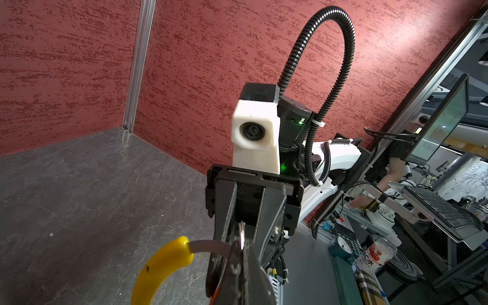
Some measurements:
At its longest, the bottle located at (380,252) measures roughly one hundred forty-five millimetres.
